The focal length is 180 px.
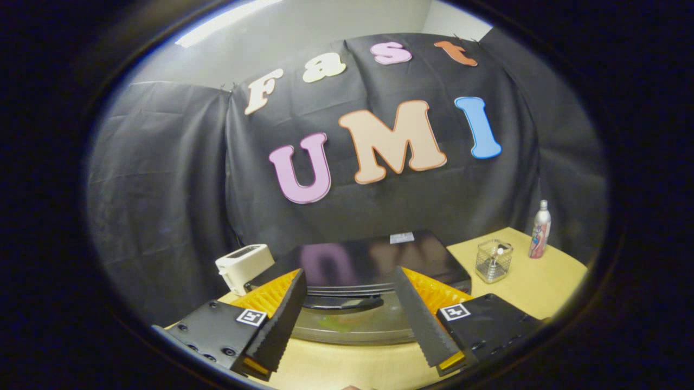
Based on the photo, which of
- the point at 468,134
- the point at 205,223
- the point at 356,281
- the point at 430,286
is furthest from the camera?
the point at 205,223

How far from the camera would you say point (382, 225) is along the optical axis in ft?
2.149

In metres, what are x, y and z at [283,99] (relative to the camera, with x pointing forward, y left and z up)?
(0.691, 0.333, 0.580)

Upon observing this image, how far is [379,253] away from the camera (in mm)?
299

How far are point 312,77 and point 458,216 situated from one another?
3.158ft

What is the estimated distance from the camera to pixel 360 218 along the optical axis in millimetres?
673

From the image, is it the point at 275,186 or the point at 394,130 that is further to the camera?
the point at 275,186

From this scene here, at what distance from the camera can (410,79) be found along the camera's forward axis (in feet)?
1.744

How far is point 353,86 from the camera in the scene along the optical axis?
595 millimetres

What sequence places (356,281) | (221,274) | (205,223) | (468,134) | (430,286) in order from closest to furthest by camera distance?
(430,286) < (356,281) < (221,274) < (468,134) < (205,223)

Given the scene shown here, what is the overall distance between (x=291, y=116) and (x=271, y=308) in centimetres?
83.7

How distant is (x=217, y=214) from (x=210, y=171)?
0.278 meters

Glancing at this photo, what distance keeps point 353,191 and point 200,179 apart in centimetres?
82.2

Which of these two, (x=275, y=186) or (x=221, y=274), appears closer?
(x=221, y=274)

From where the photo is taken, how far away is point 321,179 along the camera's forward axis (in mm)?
690

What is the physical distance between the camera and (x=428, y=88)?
0.521 metres

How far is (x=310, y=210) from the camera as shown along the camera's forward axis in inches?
28.49

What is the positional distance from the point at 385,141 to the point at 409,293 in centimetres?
59.2

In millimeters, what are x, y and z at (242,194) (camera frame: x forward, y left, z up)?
(803, 567, 48)

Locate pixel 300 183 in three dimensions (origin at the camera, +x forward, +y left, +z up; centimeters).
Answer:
(72.6, 21.6, 9.1)

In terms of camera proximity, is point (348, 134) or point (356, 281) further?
point (348, 134)

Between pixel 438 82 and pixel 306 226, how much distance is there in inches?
36.35

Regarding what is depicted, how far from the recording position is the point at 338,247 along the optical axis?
0.381 meters
